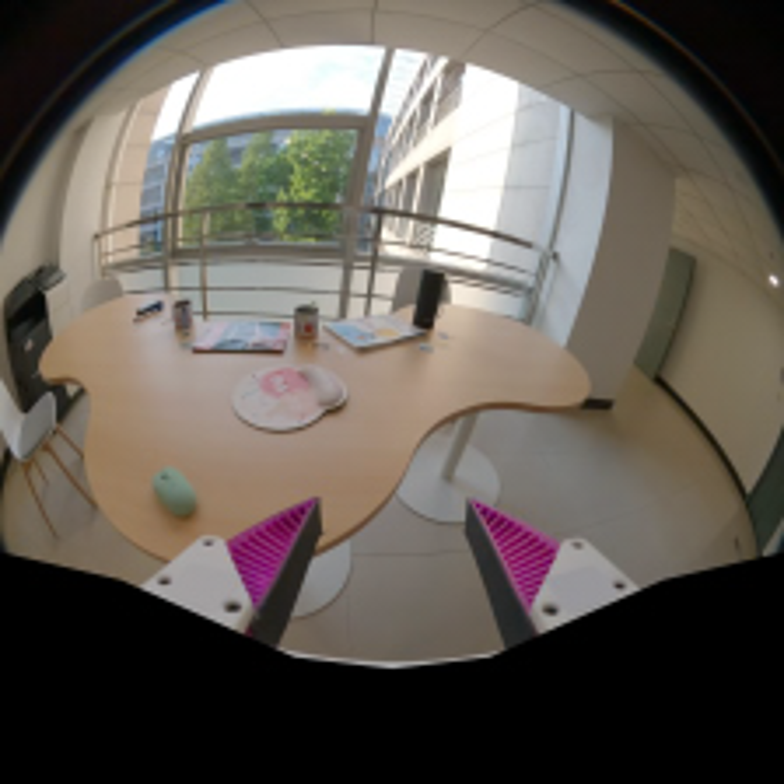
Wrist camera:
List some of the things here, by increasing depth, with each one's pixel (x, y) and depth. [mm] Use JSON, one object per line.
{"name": "green computer mouse", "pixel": [176, 495], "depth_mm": 339}
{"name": "metal can", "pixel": [183, 309], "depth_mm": 782}
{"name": "magazine", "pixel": [218, 337], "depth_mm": 787}
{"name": "metal can", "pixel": [306, 320], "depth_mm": 830}
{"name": "magazine", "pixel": [383, 330], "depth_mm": 974}
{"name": "black speaker", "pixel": [432, 281], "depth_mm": 987}
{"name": "white chair", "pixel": [407, 281], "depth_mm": 1694}

